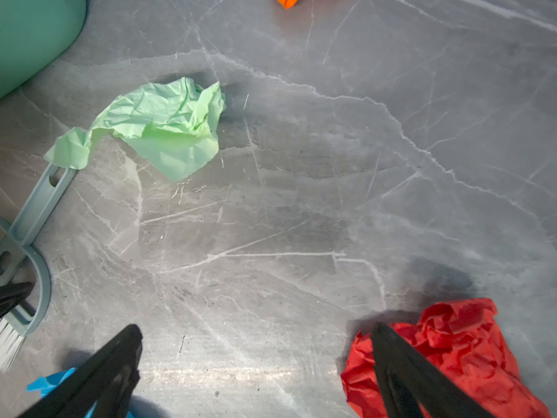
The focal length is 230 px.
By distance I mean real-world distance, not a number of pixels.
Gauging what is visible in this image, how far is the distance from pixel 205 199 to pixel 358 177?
112mm

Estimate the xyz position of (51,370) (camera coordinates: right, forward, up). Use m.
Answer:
(-0.181, 0.173, -0.121)

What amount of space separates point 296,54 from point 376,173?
10.3 cm

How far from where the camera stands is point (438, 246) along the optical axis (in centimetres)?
16.8

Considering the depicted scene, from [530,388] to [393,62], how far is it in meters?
0.213

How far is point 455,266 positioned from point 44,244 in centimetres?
31.1

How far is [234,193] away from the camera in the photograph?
0.572 ft

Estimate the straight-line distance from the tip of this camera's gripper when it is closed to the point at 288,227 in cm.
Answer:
8.6

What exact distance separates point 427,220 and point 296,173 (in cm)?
9.2

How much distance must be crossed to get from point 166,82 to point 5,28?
11.1cm

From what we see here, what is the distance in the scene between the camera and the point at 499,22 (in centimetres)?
17.3

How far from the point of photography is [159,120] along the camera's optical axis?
0.142m

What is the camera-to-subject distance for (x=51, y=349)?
17.4 centimetres

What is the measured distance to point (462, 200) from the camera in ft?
0.553

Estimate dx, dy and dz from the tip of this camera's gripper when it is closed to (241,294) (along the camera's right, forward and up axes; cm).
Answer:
(-1.8, 7.6, -1.0)

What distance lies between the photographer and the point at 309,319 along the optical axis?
0.168 metres

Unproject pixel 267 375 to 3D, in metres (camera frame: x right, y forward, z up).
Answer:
(-0.008, 0.168, -0.109)

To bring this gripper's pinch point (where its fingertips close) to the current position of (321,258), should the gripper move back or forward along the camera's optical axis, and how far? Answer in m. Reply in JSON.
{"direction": "forward", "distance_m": 0.075}

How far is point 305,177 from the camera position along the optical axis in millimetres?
173

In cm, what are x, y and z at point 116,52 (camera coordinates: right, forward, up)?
(-13.8, 18.3, 12.5)

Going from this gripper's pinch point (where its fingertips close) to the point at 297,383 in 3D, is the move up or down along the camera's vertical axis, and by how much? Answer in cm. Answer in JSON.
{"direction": "down", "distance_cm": 6.5}

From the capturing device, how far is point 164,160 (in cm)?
12.3
